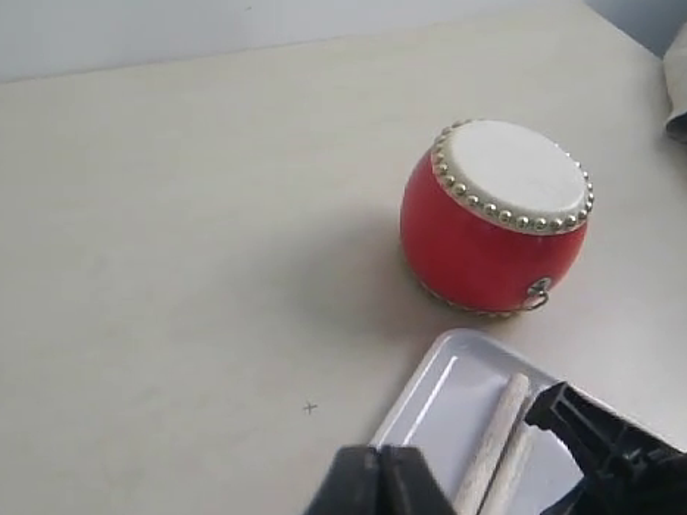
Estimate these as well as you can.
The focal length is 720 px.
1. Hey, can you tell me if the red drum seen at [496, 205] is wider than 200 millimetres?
no
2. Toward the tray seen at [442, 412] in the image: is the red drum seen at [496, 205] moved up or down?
down
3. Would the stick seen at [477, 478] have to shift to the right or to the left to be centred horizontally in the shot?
left
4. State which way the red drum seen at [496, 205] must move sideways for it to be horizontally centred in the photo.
left
